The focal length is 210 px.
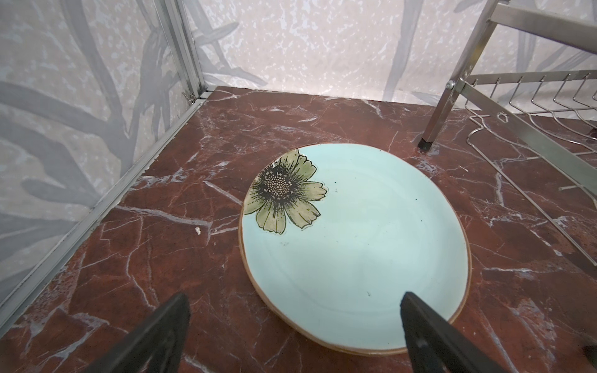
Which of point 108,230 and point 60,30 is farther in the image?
point 60,30

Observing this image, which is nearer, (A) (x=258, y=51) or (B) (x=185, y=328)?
(B) (x=185, y=328)

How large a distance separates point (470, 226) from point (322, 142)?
0.19m

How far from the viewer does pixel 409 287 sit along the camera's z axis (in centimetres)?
16.4

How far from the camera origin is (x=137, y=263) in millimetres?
183

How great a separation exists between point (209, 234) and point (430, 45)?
0.43 metres

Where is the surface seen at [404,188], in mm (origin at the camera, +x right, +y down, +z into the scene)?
(115, 3, 225)

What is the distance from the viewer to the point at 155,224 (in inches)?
8.19

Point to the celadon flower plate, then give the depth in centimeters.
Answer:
(372, 246), 18.9 centimeters

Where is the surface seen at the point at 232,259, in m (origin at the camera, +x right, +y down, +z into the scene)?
(-0.058, 0.061, 0.187)

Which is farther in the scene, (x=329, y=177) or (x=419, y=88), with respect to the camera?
(x=419, y=88)

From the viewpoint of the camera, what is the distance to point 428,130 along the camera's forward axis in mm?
283

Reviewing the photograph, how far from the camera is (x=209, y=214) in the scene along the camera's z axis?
0.22m

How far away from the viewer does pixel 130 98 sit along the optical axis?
314 millimetres

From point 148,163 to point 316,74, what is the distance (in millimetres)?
318

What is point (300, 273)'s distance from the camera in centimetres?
17.1

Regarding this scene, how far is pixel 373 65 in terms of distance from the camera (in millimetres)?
383

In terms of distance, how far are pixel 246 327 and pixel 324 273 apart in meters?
0.07
